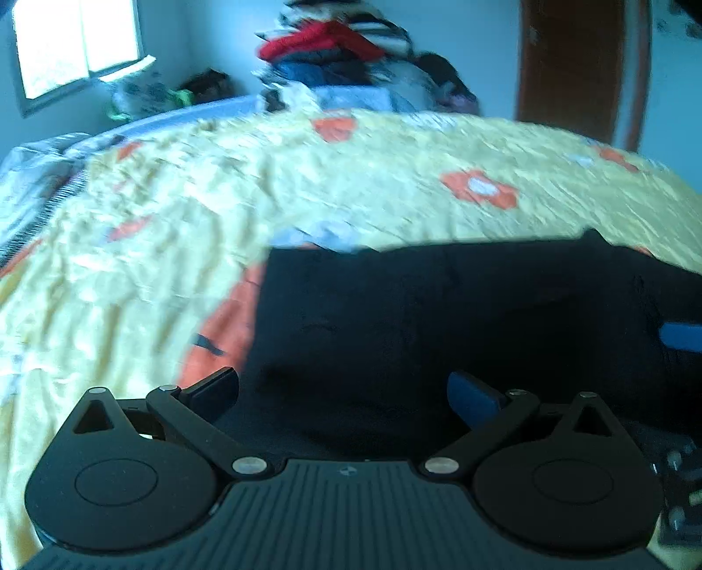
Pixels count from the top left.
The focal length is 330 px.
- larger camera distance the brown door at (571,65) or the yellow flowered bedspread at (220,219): The brown door.
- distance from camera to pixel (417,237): 277 mm.
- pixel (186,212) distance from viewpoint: 349 mm.
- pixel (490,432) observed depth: 74 mm.
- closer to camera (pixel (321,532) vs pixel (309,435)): Pixel (321,532).
